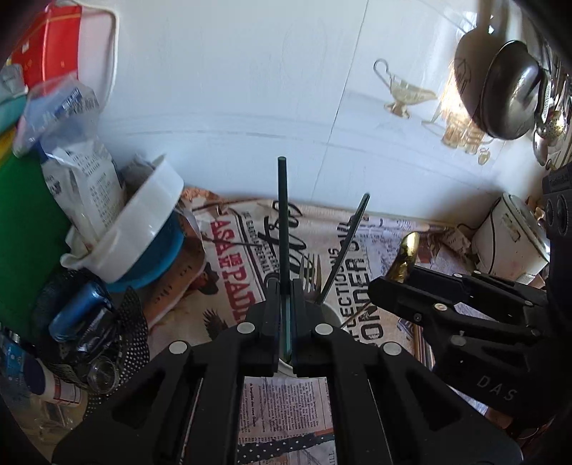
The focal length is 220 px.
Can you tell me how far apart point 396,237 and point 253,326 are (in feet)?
1.547

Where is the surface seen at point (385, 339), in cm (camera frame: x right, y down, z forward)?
(15.8, 17.4, 29.6)

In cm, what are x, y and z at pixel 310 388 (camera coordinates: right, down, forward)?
(3.1, 20.8, 23.3)

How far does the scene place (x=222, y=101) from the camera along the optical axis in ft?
0.852

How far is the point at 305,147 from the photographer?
0.327 metres

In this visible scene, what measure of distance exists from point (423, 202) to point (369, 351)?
1.543 ft

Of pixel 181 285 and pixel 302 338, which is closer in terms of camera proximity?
pixel 302 338

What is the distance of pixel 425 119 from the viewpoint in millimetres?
287

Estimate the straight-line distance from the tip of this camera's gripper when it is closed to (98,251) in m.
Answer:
0.185

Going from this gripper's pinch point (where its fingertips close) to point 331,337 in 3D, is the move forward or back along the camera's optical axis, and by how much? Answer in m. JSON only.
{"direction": "back", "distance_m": 0.057}

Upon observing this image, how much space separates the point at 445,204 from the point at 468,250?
172mm

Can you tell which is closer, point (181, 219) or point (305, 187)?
point (181, 219)

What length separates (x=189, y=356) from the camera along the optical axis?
6.2 centimetres

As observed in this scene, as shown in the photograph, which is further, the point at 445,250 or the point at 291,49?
the point at 445,250

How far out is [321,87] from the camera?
0.256 metres

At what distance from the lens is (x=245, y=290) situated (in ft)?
1.050

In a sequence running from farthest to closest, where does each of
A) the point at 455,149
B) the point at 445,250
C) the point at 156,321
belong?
the point at 445,250, the point at 455,149, the point at 156,321

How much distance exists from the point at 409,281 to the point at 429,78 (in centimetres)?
32.4

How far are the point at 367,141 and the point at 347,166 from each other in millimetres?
57

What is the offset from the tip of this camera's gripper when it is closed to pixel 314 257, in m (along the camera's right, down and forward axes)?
(0.050, 0.013, 0.258)

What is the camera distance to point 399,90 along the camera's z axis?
9.97 inches

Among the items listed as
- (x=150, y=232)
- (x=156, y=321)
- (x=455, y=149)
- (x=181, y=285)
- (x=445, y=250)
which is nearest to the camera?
(x=150, y=232)

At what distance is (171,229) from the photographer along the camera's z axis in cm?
29.4

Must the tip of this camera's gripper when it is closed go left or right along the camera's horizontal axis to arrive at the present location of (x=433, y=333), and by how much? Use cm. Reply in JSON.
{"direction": "right", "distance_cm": 6.8}

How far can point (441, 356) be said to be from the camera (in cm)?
6.4

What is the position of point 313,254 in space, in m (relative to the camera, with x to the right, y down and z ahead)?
(0.048, 0.043, 0.392)

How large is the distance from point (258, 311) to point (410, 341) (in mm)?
337
